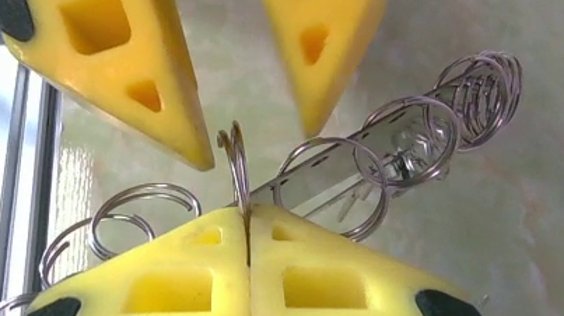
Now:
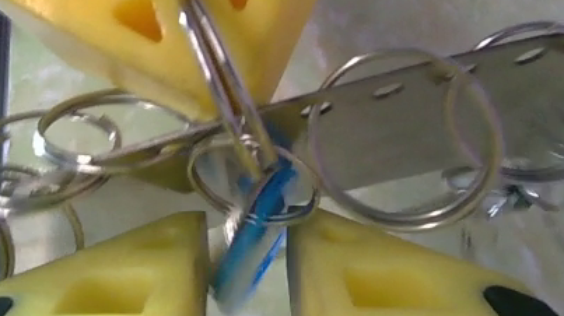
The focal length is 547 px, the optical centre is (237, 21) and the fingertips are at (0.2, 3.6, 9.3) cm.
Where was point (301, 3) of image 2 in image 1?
[354, 59]
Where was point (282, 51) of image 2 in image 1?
[335, 94]
